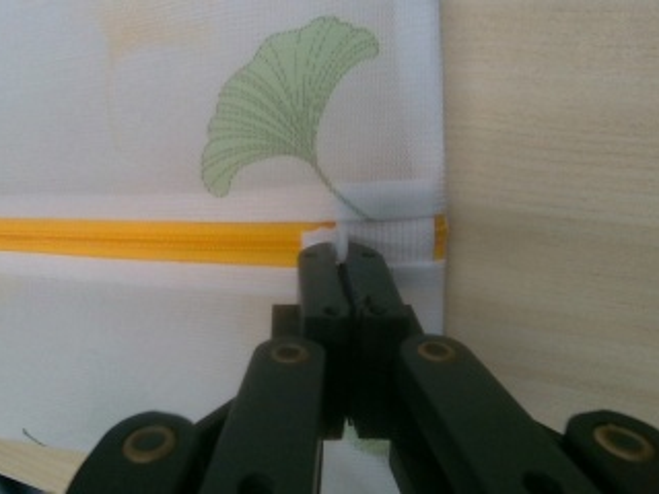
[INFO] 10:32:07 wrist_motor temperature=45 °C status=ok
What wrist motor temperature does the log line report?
45 °C
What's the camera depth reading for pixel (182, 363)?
14.2cm.
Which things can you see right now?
I can see a white fabric item with a leaf print, a yellow-orange zipper, a black gripper and a light wood-grain surface.
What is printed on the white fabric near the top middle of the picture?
a green ginkgo leaf
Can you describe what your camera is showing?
A black gripper is closed at a zipper on a white mesh fabric item with a leaf print, lying on a light wood-grain surface.
